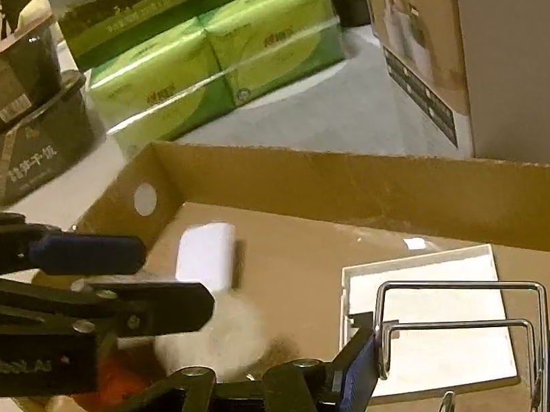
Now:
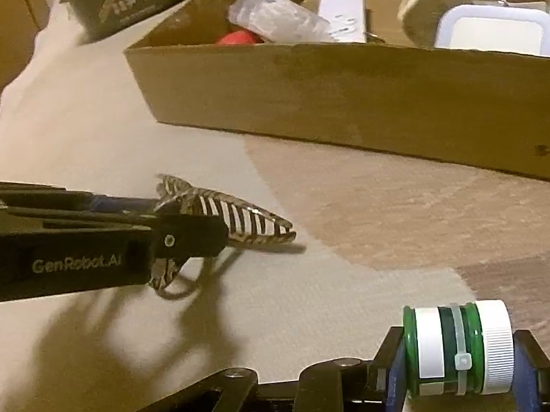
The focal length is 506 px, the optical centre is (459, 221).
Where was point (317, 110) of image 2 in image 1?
out of view
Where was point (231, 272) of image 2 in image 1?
out of view
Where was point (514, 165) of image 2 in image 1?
out of view
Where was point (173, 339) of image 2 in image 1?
out of view
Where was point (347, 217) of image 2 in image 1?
out of view
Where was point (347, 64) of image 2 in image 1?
out of view
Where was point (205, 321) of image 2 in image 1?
out of view
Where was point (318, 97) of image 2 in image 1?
out of view
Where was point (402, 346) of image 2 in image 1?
on the gripper
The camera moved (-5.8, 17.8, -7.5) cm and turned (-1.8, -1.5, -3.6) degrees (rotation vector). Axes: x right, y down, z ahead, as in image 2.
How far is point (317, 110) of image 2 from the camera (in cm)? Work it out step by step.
Match in image 1: out of view, so can't triangulate
Depth: about 25.5 cm
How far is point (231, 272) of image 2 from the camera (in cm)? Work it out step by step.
Match in image 1: out of view, so can't triangulate
Depth: about 21.5 cm
